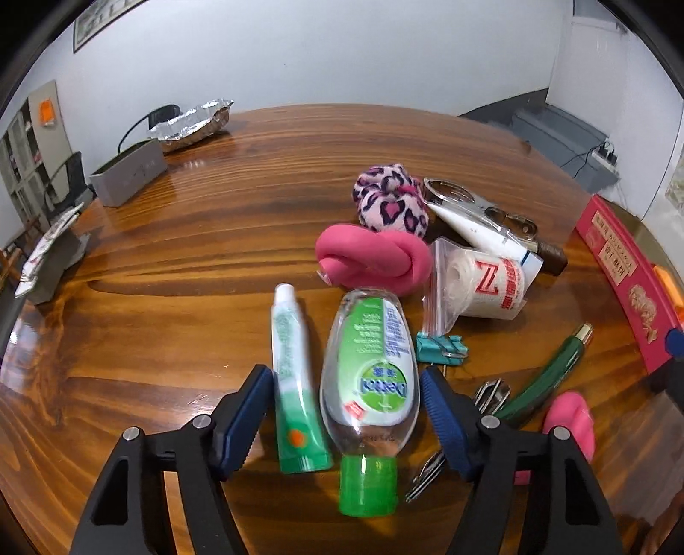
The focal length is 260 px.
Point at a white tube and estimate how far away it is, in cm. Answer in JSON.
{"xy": [478, 230], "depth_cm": 15.9}
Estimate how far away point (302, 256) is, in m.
0.176
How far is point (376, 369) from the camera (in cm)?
10.2
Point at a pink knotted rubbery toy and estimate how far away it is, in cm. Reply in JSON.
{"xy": [372, 260], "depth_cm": 12.3}
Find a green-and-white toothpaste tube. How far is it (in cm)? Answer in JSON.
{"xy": [295, 384], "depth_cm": 10.8}
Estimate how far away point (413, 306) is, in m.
0.152
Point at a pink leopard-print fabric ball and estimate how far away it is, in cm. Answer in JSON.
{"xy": [391, 203], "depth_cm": 15.5}
